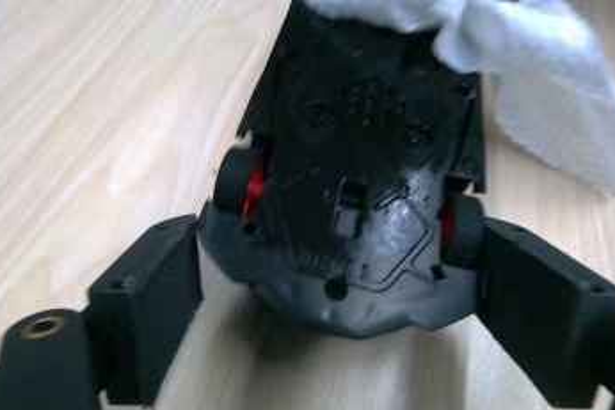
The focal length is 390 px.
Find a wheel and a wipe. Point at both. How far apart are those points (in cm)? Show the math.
Wheel: at (463, 213), depth ≈ 8.2 cm
Wipe: at (566, 112), depth ≈ 11.4 cm
Offset across the image ≈ 5.4 cm
Depth offset = 11.4 - 8.2 = 3.2 cm
Distance = √(offset across the image² + depth offset²) = √(5.4² + 3.2²) = 6.3 cm
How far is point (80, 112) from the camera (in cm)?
15.7
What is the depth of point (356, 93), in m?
0.095
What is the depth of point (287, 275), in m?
0.077
